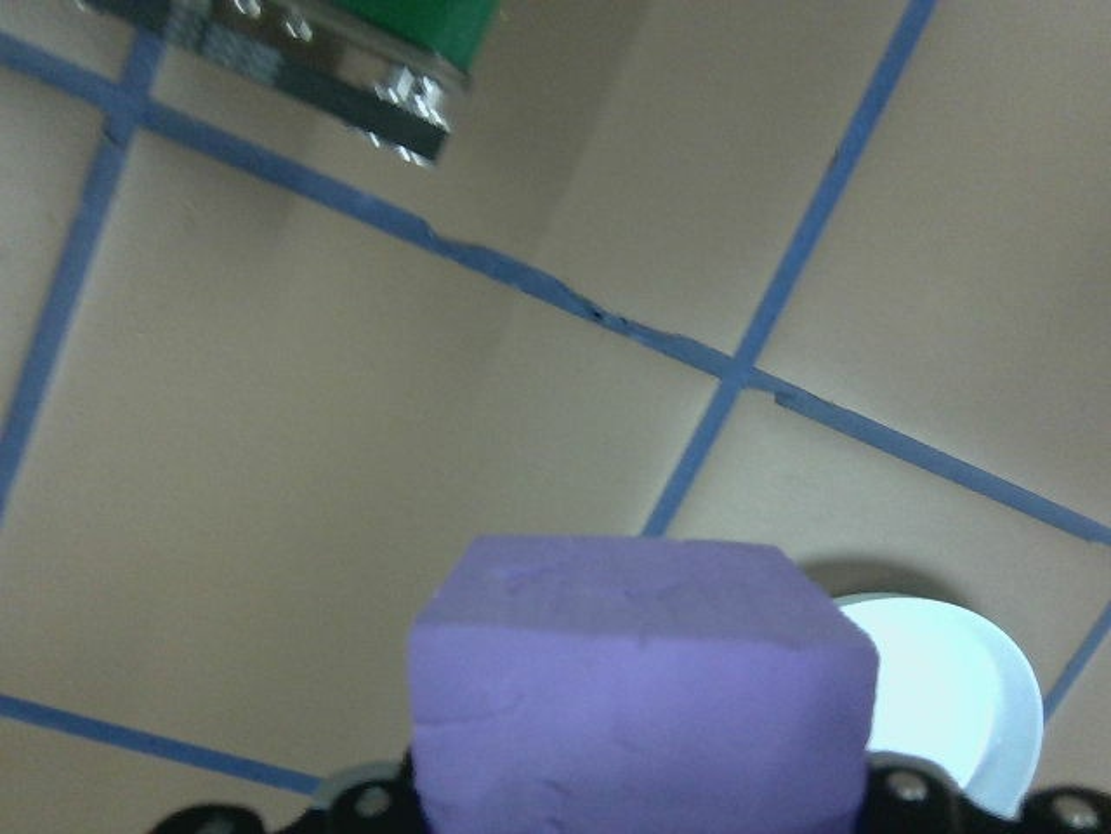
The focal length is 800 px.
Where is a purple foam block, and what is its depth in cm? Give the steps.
Pixel: (608, 685)
Edges: (412, 685), (874, 685)
Span in pixels = 874 - 412 = 462 px
Actual span ≈ 6.0 cm
Distance from the camera = focal length * actual span / span in pixels = 800 * 6.0 / 462 = 10.4 cm
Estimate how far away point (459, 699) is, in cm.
10.5
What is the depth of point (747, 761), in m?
0.105
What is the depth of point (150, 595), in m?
0.319
